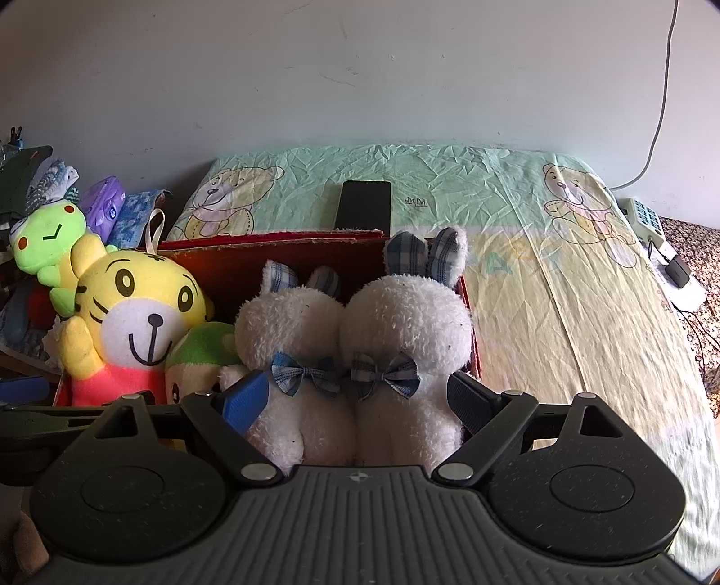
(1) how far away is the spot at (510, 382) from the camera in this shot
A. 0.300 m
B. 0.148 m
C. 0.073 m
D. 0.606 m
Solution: A.
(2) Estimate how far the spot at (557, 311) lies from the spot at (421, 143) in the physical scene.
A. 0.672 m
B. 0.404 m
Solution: B.
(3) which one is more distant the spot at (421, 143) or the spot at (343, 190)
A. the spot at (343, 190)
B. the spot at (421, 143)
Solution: B.
